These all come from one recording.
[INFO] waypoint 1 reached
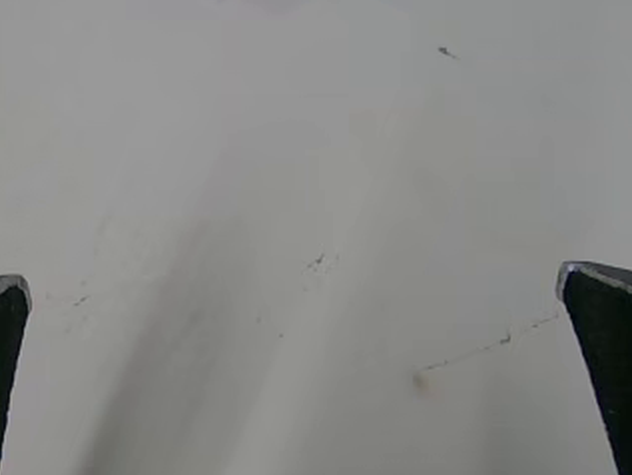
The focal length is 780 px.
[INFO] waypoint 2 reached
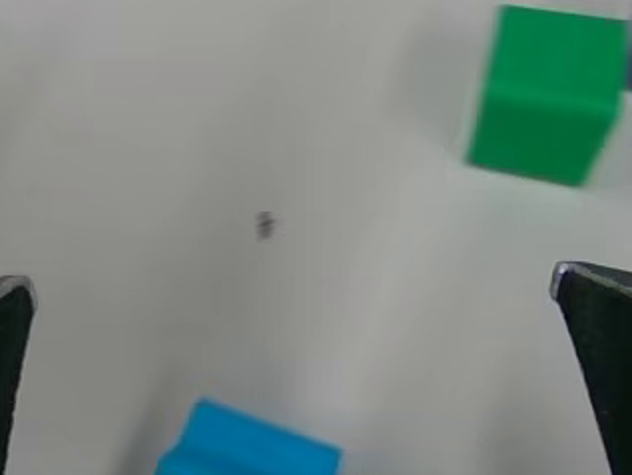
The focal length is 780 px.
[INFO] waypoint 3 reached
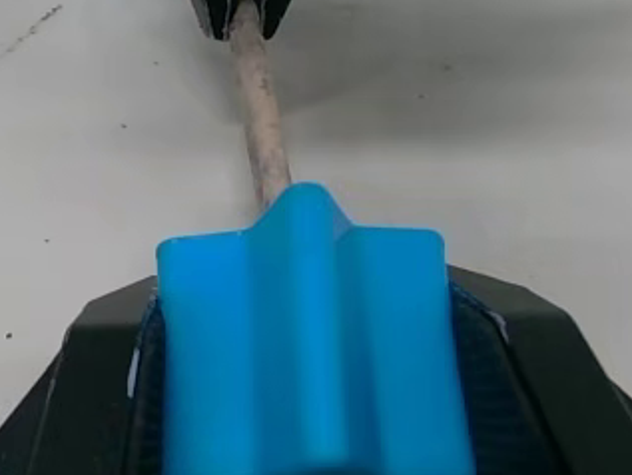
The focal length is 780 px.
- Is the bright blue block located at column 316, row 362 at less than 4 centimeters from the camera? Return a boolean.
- false
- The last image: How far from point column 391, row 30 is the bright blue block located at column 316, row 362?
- Roughly 8.3 centimeters in a straight line.
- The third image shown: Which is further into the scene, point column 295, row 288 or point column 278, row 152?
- It would be point column 278, row 152.
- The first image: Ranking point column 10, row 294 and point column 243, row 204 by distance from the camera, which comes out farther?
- Point column 243, row 204 is deeper.
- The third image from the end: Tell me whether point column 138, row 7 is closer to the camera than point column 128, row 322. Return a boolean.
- false
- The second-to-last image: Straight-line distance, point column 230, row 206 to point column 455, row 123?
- About 6.2 centimeters.
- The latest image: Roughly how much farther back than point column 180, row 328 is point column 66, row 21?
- I'd say 5.2 centimeters.
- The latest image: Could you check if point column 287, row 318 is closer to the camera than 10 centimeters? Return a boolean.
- true
